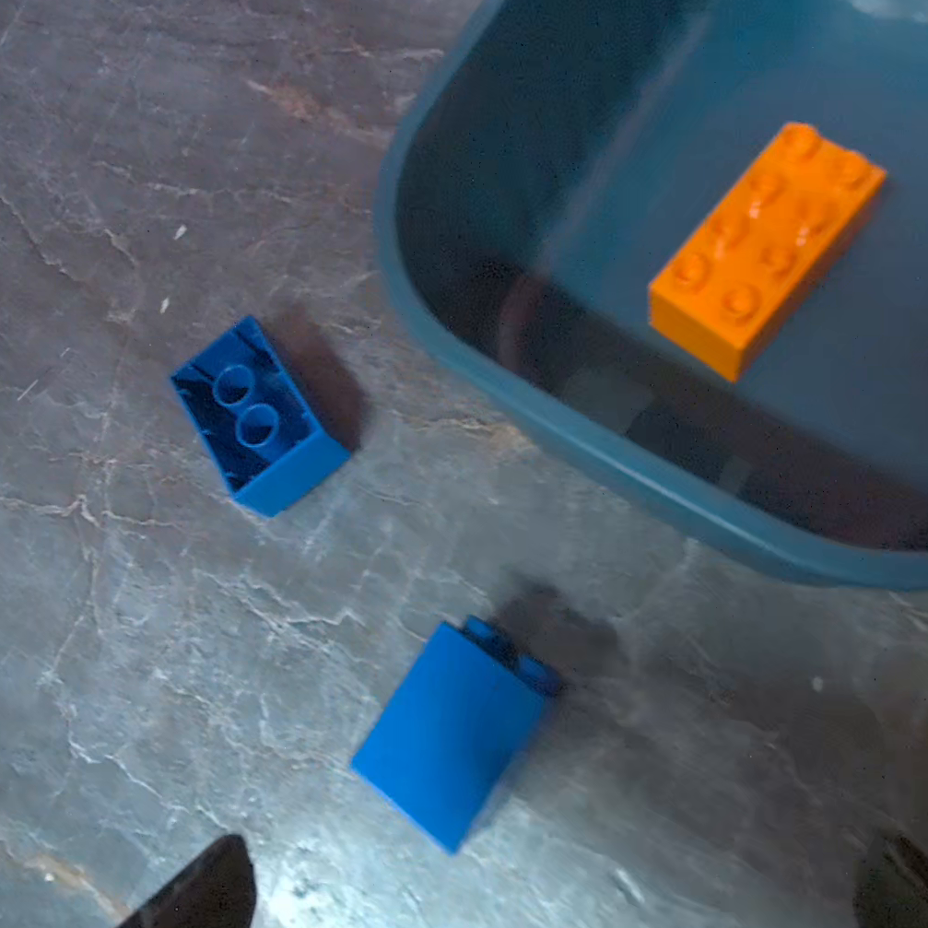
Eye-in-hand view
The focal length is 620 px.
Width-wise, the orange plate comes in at 3.3 centimeters.
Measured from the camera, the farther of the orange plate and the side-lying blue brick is the orange plate.
